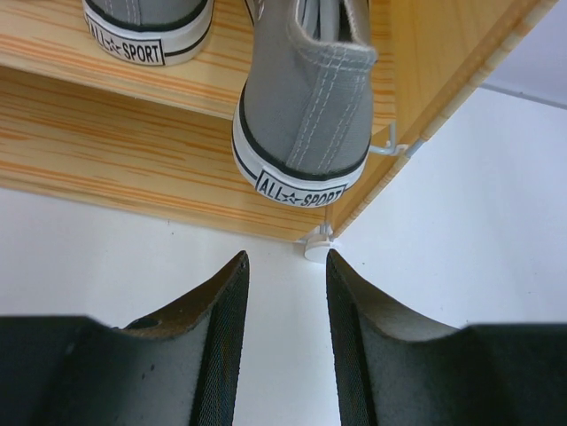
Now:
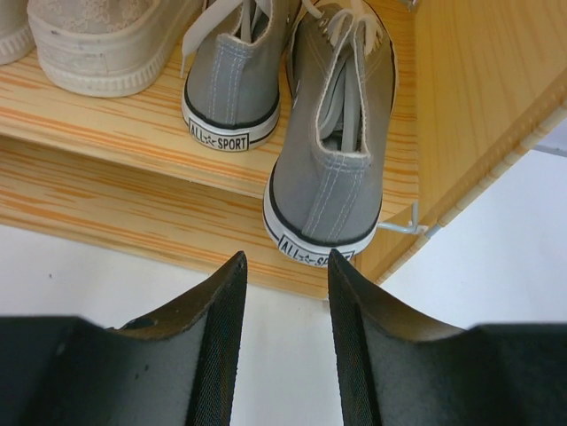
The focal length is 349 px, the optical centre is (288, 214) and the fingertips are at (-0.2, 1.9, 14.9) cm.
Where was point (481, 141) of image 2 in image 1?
[470, 36]
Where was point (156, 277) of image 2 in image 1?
[111, 228]
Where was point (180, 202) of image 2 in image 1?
[129, 143]
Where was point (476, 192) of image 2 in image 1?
[466, 92]
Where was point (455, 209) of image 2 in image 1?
[441, 118]
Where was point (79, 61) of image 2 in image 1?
out of view
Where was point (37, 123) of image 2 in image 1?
out of view
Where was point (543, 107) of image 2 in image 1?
out of view
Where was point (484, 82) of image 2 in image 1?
out of view
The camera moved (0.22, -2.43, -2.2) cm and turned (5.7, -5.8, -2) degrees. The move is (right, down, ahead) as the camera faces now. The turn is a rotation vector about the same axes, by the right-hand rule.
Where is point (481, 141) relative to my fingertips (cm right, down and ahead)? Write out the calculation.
Match in image 1: (470, 36)
Lens distortion: small
Without the rotation = (470, 36) rotated by (-5.7, 5.8, 2) degrees = (514, 76)
Shift in y = 76 - 141 = -65 px
Pixels from centre = 76 - 214 = -138 px
Depth = (focal length · move down - pixels from centre · move ahead) / shift = (349 · (-2.43) - (-138) · (-2.2)) / (-65) = (-848.07 - 303.6) / (-65) = -1151.67 / (-65) = 17.7 cm
Right of the camera = (x - centre x) · depth / focal length = (481 - 288) · 17.7 / 349 = 9.8 cm
Down from the camera = (y - centre y) · depth / focal length = (141 - 214) · 17.7 / 349 = -3.7 cm
From the fingertips = (right, down, depth) - fingertips = (9.8, -3.7, 17.7) - (-0.2, 1.9, 14.9) = (10.0, -5.6, 2.8) cm
Would the fingertips close on that exact spot? no
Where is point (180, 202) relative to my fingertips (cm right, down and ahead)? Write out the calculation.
Match in image 1: (129, 143)
Lens distortion: small
Without the rotation = (129, 143) rotated by (-5.7, 5.8, 2) degrees = (174, 176)
Shift in y = 176 - 202 = -26 px
Pixels from centre = 176 - 214 = -38 px
Depth = (focal length · move down - pixels from centre · move ahead) / shift = (349 · (-2.43) - (-38) · (-2.2)) / (-26) = (-848.07 - 83.6) / (-26) = -931.67 / (-26) = 35.8 cm
Right of the camera = (x - centre x) · depth / focal length = (180 - 288) · 35.8 / 349 = -11.1 cm
Down from the camera = (y - centre y) · depth / focal length = (202 - 214) · 35.8 / 349 = -1.2 cm
From the fingertips = (right, down, depth) - fingertips = (-11.1, -1.2, 35.8) - (-0.2, 1.9, 14.9) = (-10.9, -3.1, 20.9) cm
Would the fingertips close on that exact spot? no
